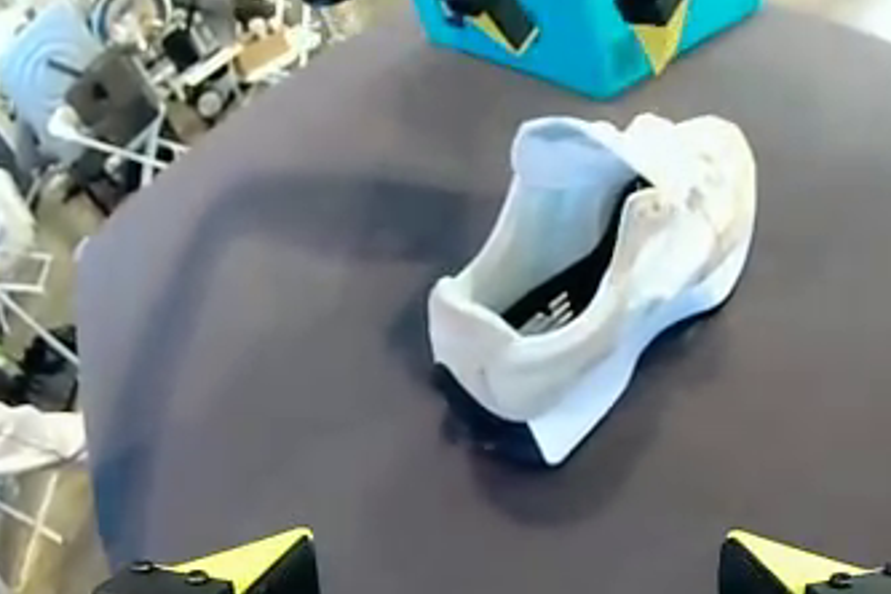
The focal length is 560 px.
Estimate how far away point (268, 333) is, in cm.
46.6
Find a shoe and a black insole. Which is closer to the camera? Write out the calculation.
Shoe: at (664, 228), depth ≈ 29.9 cm
Black insole: at (565, 295), depth ≈ 34.9 cm
Compare the depths: 29.9 < 34.9
Answer: shoe
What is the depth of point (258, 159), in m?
0.67
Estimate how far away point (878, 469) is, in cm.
27.1
